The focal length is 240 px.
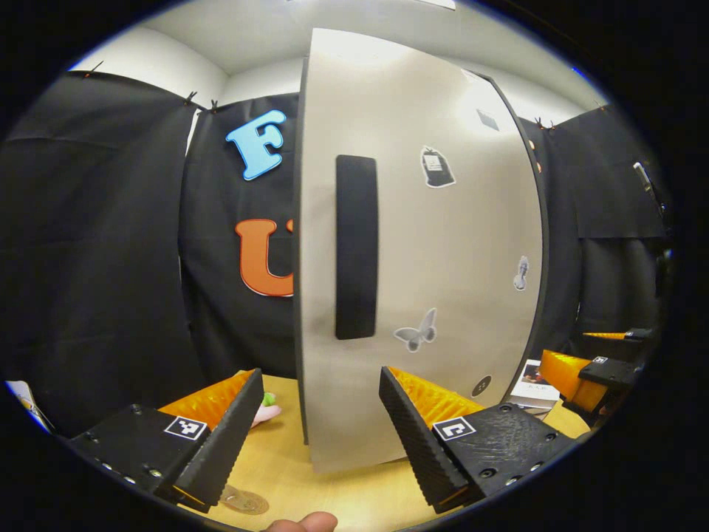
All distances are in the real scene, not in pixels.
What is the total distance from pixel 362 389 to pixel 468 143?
38.6 cm

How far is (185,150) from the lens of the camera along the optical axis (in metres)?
0.665

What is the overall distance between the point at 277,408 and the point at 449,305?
489mm

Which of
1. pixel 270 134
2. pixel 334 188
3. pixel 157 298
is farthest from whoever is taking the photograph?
pixel 270 134

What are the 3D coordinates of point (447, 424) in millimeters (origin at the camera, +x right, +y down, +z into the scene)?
(42, 74, 72)

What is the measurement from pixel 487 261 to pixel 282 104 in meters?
1.004

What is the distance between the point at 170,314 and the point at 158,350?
0.176 m

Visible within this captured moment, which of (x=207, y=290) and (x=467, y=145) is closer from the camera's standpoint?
(x=467, y=145)

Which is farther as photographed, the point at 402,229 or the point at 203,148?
the point at 203,148

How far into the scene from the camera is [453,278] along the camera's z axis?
26.1 centimetres

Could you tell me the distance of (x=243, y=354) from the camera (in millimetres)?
776

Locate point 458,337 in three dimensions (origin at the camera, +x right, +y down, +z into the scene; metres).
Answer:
(0.135, 0.102, 0.270)

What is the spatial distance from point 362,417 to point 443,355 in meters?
0.136

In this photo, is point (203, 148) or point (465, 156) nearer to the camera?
point (465, 156)

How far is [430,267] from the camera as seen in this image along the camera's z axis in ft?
0.821

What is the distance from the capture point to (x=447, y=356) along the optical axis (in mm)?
269

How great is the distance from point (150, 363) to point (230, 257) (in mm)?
588

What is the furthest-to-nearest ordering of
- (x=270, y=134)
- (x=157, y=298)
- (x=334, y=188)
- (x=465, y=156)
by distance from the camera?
(x=270, y=134) → (x=157, y=298) → (x=465, y=156) → (x=334, y=188)

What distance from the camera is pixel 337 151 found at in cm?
21.5

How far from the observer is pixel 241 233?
74.5cm

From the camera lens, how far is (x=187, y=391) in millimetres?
690

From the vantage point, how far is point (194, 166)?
2.323 ft

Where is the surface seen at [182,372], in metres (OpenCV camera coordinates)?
(-0.694, 0.503, 0.685)
